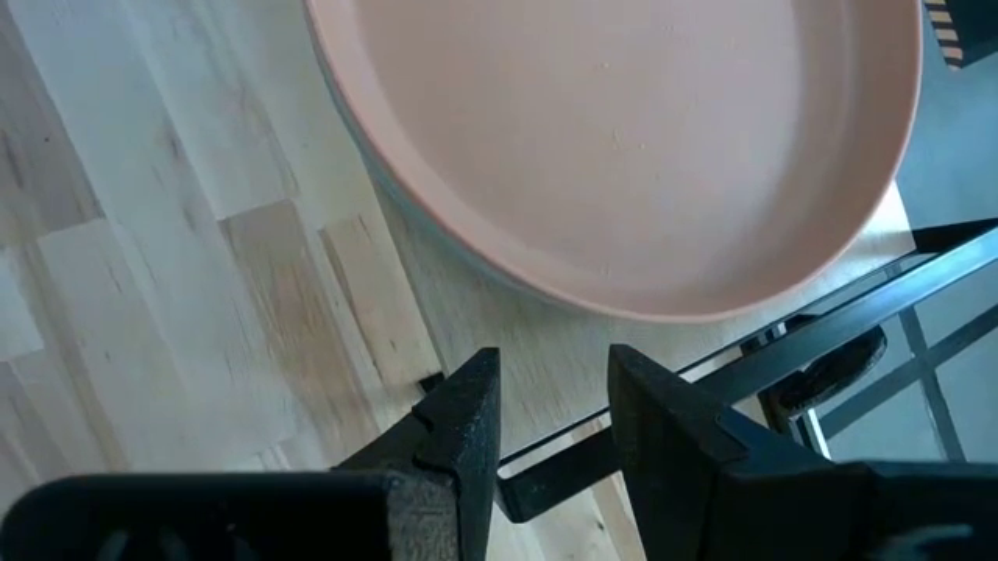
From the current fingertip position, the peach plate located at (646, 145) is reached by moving 31 millimeters to the right, 40 millimeters up and 63 millimeters forward.
